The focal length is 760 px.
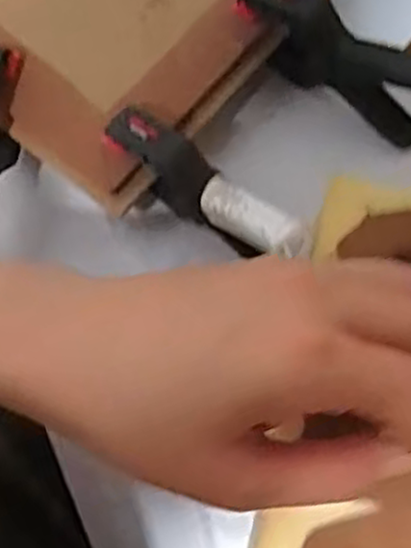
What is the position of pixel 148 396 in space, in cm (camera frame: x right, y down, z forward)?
(-1.6, 3.4, 21.6)

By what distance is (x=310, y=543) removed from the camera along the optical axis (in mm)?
285

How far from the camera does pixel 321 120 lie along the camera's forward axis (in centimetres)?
39.6

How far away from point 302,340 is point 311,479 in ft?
0.17

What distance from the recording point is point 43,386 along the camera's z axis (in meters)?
0.22

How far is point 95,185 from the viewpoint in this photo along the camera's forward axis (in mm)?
367

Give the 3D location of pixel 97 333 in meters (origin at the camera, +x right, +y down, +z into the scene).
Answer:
(-0.031, 0.017, 0.223)

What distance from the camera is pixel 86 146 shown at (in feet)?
1.19

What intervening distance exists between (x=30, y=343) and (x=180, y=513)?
0.550 feet

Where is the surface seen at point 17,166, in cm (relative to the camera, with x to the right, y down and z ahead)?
(-9.8, -5.7, 40.3)

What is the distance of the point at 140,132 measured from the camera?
0.34 meters

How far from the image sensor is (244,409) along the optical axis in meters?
0.21

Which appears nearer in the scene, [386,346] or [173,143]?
[386,346]

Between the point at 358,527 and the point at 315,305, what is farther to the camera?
the point at 358,527

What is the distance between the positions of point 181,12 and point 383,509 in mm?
254

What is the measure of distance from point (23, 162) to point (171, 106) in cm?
9.2

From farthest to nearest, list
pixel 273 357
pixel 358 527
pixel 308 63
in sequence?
pixel 308 63, pixel 358 527, pixel 273 357

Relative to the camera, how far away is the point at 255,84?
400 millimetres

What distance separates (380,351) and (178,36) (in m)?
0.23

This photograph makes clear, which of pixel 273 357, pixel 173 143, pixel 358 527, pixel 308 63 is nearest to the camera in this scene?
pixel 273 357

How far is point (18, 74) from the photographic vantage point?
14.65 inches

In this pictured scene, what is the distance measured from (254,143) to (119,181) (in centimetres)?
8.4
